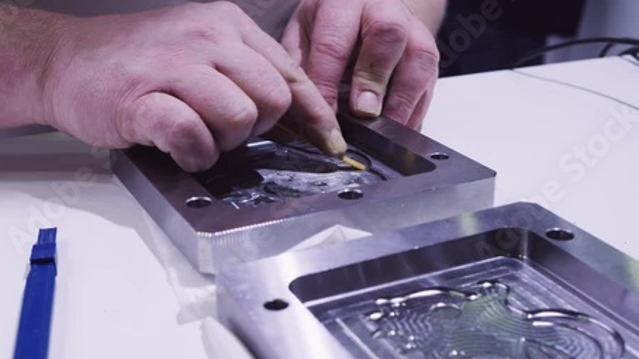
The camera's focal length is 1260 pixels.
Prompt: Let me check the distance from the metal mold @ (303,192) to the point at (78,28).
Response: 0.171 meters

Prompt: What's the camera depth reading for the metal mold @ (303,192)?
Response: 0.670 meters

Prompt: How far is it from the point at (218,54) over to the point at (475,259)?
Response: 0.181 meters

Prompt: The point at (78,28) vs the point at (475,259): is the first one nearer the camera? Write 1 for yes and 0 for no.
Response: 0

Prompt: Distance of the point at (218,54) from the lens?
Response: 0.679 meters

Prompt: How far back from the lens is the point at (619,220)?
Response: 0.673 meters

